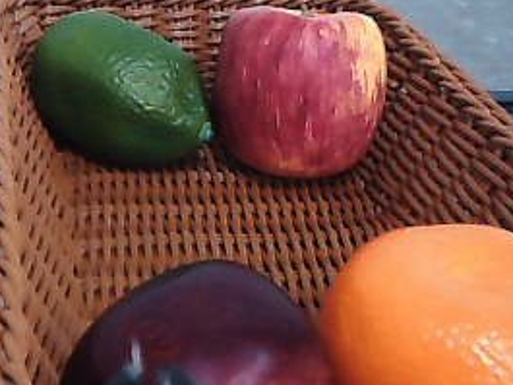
Give me a length estimate for the green lime. Answer in cm.
~8.2 cm
For a 10 cm opening, is the green lime narrow enough?
Yes
Please estimate how far the orange located at (467, 343) lies from the red-yellow apple located at (302, 89). Answer in cm.
~14.4 cm
What's the actual width across the red-yellow apple? Answer in cm.
~6.7 cm
Please compare the red-yellow apple and the dark red plum and say which is nearer to the camera.
The dark red plum
